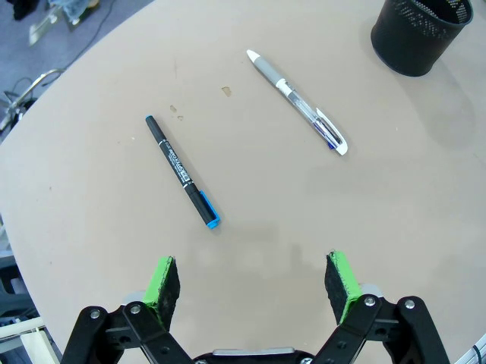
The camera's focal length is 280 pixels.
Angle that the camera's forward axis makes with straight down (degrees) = 12
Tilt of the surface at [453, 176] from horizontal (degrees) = 0
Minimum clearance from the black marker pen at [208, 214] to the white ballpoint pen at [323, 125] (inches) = 4.5
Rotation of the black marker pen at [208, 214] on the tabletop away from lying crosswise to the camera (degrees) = 57
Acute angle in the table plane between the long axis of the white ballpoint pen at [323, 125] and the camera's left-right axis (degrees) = 52
